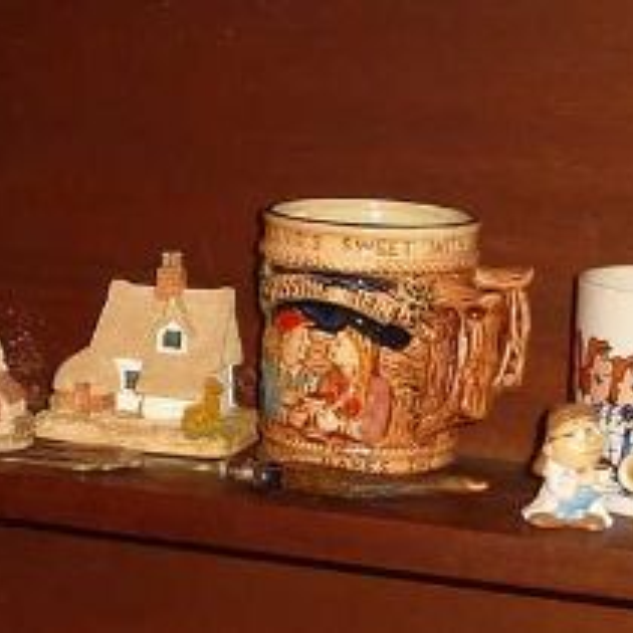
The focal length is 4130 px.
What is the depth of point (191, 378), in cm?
182.8
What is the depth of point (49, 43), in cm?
193.3
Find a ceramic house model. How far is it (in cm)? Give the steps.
Location: (155, 372)
Opposite edges: (52, 438), (233, 318)
Span in pixels = sqrt((233 - 52)^2 + (438 - 318)^2) = 217 px
Actual span: about 9.7 cm
Depth = focal length * actual span / span in pixels = 4130 * 9.7 / 217 = 184.6 cm
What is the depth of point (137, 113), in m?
1.921
